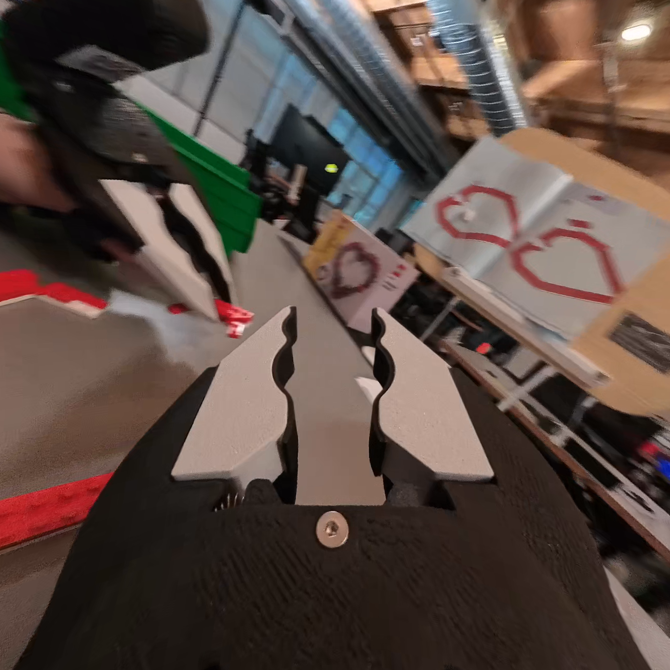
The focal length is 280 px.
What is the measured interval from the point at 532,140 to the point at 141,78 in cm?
601.2

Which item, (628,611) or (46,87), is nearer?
(46,87)

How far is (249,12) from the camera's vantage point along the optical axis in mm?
4789

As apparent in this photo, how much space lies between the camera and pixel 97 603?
4.4cm

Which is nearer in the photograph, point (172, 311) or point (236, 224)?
point (172, 311)

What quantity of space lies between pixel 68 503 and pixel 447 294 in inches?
190.94

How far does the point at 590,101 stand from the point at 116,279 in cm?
434.9

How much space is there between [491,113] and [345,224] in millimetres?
3702

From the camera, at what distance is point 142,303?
23.3 cm

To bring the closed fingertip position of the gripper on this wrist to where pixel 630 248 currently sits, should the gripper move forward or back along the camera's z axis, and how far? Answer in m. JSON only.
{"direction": "forward", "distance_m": 0.152}

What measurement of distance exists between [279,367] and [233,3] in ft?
21.737

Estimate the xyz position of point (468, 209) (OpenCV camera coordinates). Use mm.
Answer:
(176, -166, 372)

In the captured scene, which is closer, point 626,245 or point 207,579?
point 207,579

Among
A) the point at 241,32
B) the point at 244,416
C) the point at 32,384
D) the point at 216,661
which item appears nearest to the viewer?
the point at 216,661

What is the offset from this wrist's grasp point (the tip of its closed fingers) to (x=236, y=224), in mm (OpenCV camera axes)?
(-126, -128, 206)

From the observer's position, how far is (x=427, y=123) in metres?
4.935

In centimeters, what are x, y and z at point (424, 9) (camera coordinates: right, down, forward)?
(109.6, -397.0, 342.9)

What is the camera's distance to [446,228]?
380mm

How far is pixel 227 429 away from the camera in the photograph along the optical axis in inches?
2.89

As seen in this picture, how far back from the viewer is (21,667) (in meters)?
0.040

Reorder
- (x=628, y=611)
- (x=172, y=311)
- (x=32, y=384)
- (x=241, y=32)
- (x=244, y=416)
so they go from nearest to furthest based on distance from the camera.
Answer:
(x=244, y=416)
(x=32, y=384)
(x=172, y=311)
(x=628, y=611)
(x=241, y=32)

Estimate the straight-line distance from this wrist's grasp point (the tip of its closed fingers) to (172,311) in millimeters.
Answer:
126

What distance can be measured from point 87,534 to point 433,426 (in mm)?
77

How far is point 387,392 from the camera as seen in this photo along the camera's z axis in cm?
8.4

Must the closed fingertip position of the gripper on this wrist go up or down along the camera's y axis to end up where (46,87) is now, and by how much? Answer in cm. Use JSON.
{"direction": "up", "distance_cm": 11.7}

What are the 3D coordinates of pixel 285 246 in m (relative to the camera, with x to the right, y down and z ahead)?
(-0.121, -0.218, 0.691)

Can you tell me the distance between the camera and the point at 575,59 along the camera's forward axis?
2.934 metres
